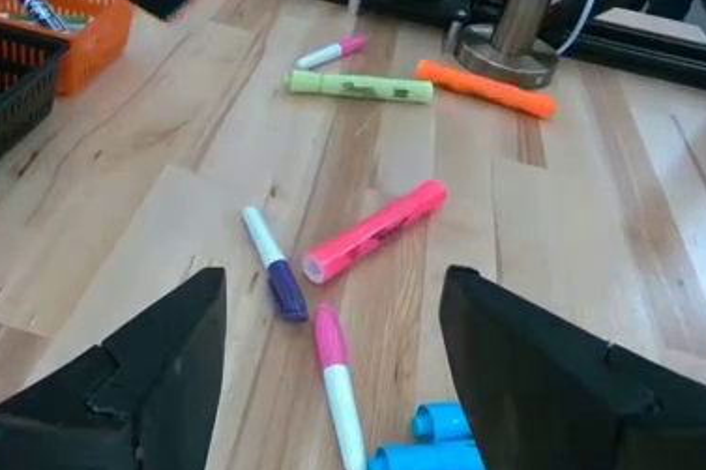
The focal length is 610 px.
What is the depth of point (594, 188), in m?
0.45
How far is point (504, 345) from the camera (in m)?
0.08
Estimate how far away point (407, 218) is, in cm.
37.9
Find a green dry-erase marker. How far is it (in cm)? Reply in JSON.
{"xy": [306, 83], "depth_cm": 48.9}
